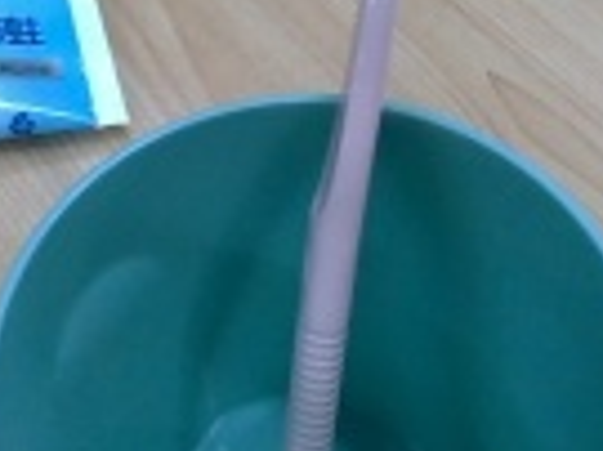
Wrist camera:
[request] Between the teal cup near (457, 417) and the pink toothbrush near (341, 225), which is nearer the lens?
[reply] the pink toothbrush
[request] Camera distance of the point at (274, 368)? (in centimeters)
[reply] 20.8 cm
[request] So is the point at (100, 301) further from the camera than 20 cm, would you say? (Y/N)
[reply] N
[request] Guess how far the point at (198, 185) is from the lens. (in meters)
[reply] 0.153 m
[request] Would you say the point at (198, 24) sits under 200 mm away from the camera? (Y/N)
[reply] N
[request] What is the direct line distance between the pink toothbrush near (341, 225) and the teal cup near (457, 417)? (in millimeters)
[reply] 60 mm
